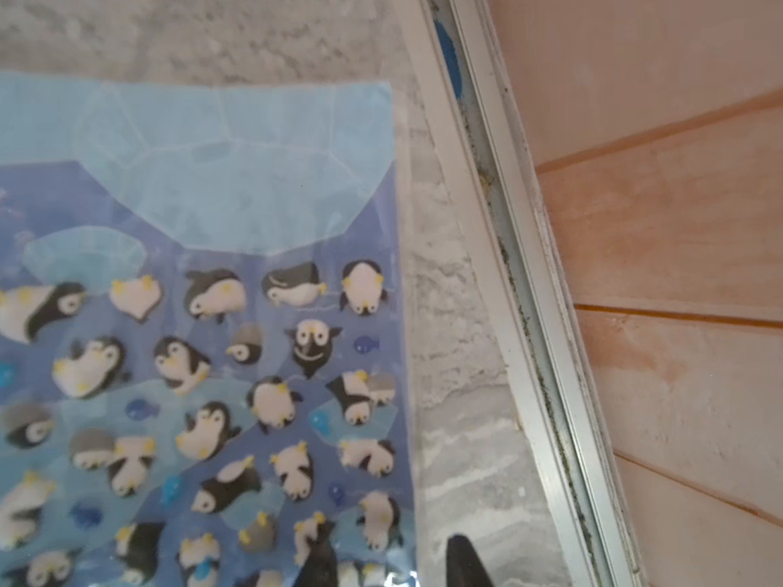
- How far does the TCP still need to travel forward to reach the level of the blue penguin sheet seen at 126,364? Answer in a sentence.
- The along-axis distance from the fingertips to the blue penguin sheet seen at 126,364 works out to 0.3 inches.
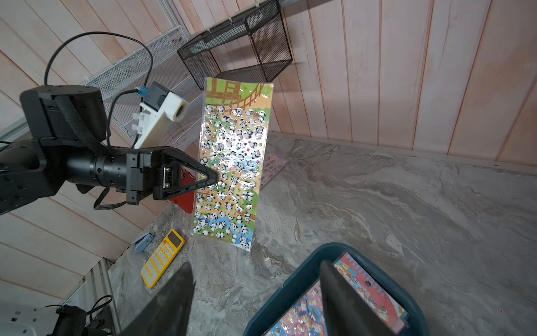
- How far does the TCP still need to travel forward to reach the level of the dark teal storage box seen at 291,288? Answer in a sentence.
- The along-axis distance from the fingertips to the dark teal storage box seen at 291,288 works out to 5.7 inches.
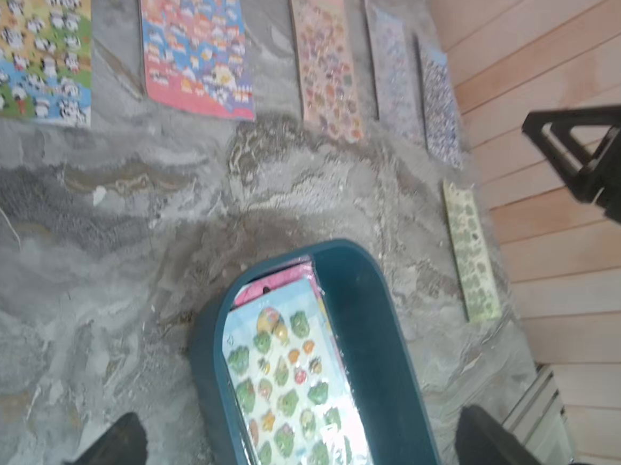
- How far does the TCP still need to travel forward to reach the level of the teal storage box seen at 375,337? Answer in a sentence.
- The along-axis distance from the fingertips to the teal storage box seen at 375,337 works out to 6.6 inches.
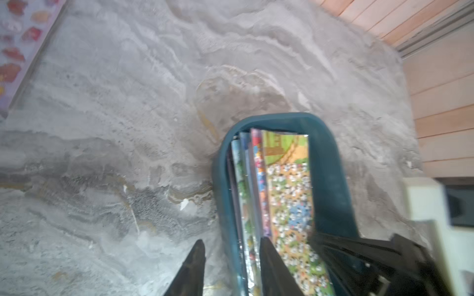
- How far does the TCP still need to travel forward to reach the level of the stickers seen at 246,179? Answer in a sentence.
- The along-axis distance from the fingertips to the stickers seen at 246,179 works out to 3.3 inches.
